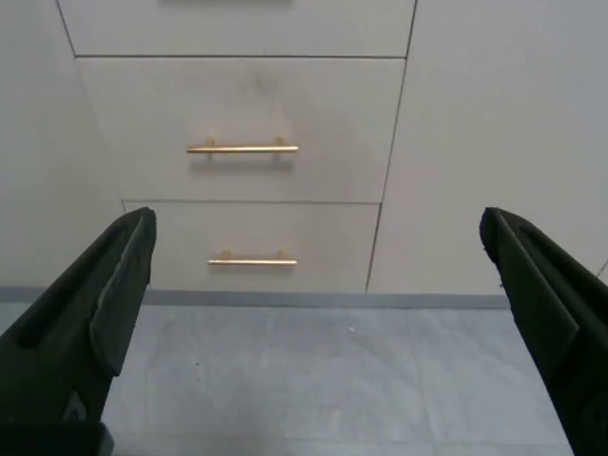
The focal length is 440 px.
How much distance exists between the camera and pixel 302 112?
1.918ft

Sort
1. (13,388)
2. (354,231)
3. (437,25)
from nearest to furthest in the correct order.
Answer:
1. (13,388)
2. (437,25)
3. (354,231)

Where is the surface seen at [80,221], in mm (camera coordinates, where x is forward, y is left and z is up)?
(726, 377, 11)

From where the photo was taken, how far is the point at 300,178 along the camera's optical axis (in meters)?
0.66

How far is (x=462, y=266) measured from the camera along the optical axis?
78.4cm

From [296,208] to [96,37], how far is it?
0.36 m

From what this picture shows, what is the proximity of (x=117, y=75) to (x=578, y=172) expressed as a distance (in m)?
0.65

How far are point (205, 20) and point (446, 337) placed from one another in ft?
2.39

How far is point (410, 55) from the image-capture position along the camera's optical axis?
0.53 meters

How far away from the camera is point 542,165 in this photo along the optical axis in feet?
2.09

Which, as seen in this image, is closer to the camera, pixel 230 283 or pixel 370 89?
pixel 370 89

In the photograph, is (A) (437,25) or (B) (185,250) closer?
(A) (437,25)

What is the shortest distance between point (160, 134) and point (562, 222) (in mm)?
636

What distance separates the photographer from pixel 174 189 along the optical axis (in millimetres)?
676

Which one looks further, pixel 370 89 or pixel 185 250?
pixel 185 250

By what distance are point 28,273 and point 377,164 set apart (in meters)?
0.69

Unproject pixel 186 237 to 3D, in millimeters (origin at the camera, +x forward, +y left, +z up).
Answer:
(746, 201, -16)

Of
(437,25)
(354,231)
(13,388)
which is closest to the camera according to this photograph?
(13,388)

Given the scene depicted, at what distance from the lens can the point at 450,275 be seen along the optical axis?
801 mm

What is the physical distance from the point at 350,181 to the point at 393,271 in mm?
219

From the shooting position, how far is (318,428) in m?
0.77

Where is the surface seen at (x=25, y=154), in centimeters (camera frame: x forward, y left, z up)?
(63.7, 41.5, 10.9)

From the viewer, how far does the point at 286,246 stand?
754mm
